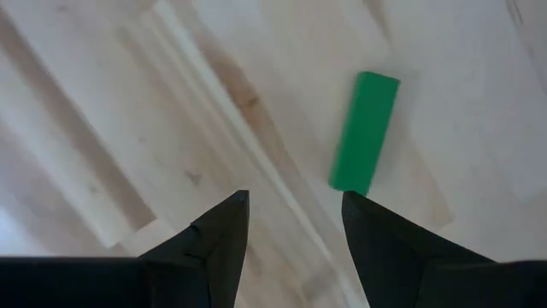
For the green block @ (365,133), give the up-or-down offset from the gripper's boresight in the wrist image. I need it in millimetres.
Up 10 millimeters
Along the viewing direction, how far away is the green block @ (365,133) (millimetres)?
173 millimeters
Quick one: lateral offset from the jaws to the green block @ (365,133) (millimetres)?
Right 46 millimeters
